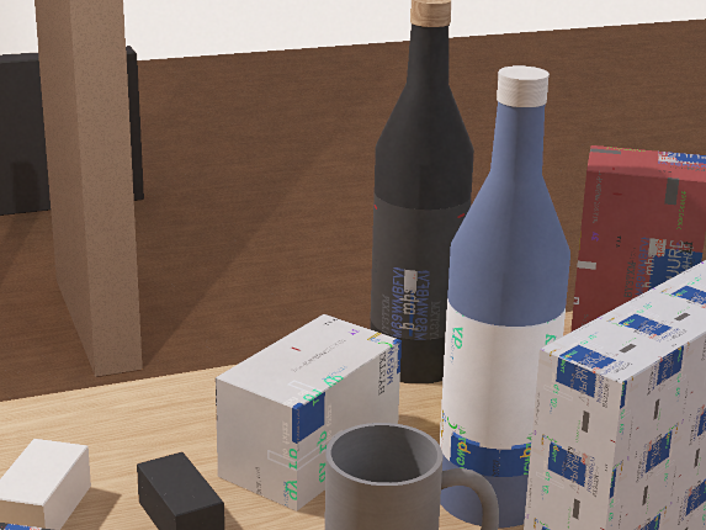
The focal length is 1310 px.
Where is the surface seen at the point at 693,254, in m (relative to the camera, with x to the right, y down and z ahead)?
(0.266, -0.008, 1.018)

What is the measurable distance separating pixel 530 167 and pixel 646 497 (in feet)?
0.692

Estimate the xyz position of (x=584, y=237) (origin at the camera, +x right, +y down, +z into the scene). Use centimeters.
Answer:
(18.3, -2.2, 103.2)

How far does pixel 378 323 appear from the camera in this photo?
1043 mm

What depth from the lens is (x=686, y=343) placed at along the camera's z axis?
2.238ft

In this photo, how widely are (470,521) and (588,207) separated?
283 millimetres

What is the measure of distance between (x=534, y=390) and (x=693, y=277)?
132mm

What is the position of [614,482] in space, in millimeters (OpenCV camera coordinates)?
(134, 111, 668)

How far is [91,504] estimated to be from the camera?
88.6 cm

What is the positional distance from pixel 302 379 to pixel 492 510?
0.581ft

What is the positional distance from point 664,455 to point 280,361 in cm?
30.2

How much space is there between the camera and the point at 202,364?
9.683 ft

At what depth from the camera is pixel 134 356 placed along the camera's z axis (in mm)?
2897

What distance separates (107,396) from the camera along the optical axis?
1.020 meters

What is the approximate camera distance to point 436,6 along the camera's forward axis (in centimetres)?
94.6

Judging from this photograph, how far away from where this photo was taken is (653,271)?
103.1 centimetres

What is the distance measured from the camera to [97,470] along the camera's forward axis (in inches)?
36.40
